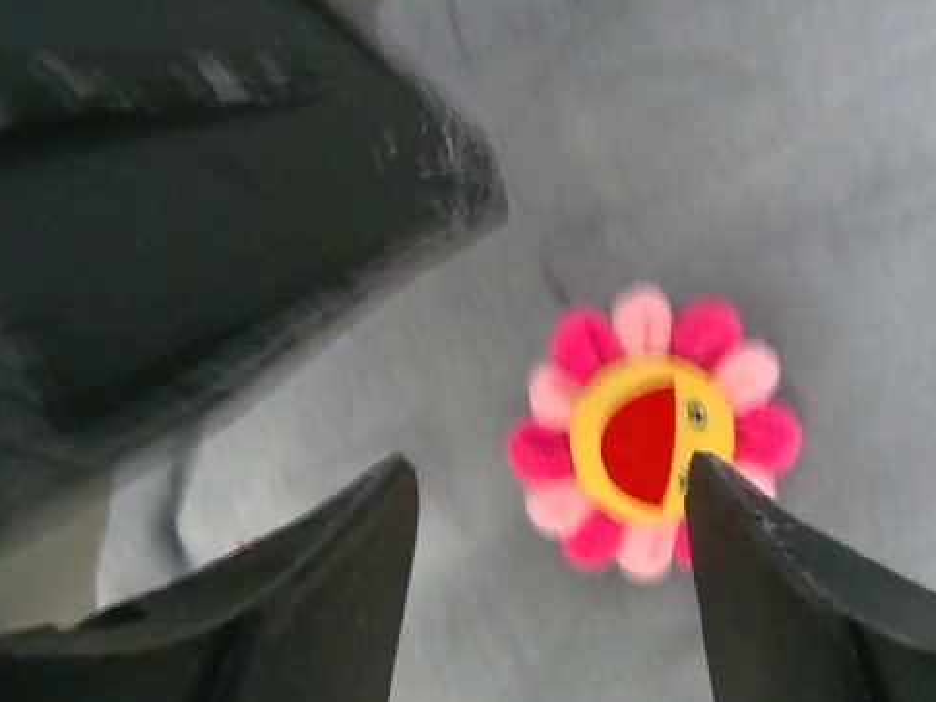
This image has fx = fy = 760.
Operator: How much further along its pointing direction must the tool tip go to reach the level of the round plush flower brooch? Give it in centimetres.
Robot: 3.1 cm
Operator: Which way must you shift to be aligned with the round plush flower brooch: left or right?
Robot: right
